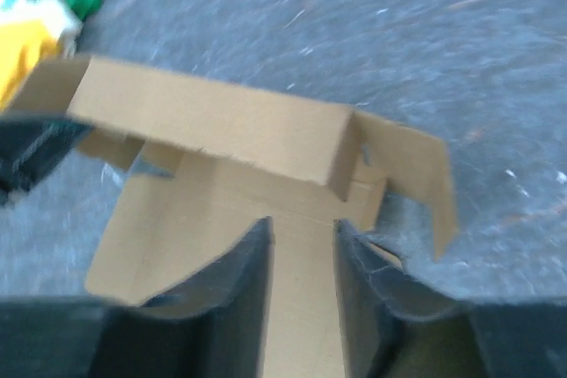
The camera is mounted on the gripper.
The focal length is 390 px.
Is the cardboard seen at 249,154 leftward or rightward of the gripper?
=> left
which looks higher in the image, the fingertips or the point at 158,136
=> the point at 158,136
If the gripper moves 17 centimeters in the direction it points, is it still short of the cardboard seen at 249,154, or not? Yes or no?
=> no
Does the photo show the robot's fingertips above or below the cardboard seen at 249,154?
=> below
